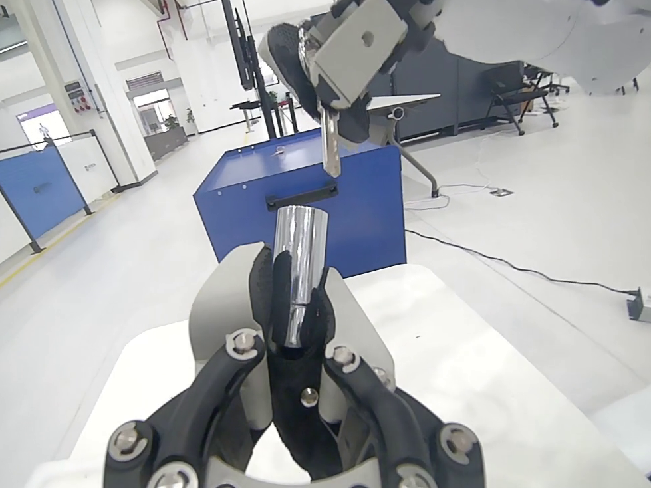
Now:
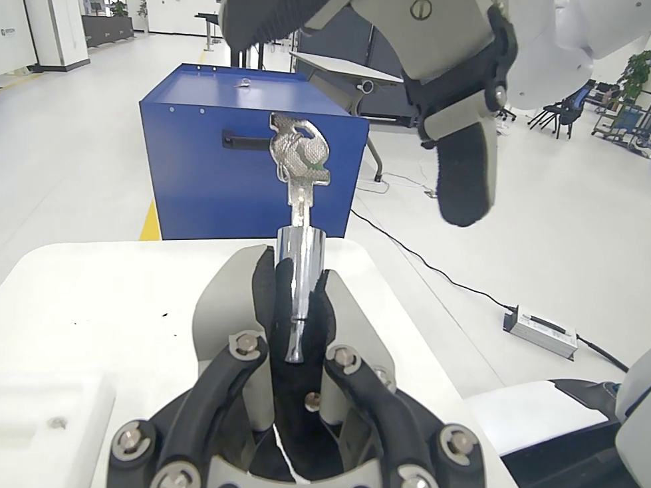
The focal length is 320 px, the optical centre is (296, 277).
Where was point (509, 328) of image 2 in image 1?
[637, 316]
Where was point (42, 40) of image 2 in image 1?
[118, 165]
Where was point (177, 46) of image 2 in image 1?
[224, 136]
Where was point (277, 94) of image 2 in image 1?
[312, 149]
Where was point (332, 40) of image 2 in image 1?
hidden
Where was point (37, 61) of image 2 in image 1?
[117, 183]
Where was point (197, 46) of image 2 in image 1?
[239, 131]
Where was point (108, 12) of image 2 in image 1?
[163, 128]
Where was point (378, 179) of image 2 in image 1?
[435, 195]
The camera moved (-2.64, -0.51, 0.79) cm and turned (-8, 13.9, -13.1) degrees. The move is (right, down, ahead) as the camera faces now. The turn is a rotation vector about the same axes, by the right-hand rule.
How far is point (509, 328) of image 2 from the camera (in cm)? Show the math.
Match in image 1: (637, 316)
Lens distortion: too large to triangulate
Estimated depth ~ 137.7 cm
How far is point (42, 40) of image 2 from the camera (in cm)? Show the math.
Match in image 1: (118, 165)
Lens distortion: too large to triangulate
Estimated depth ~ 434.4 cm
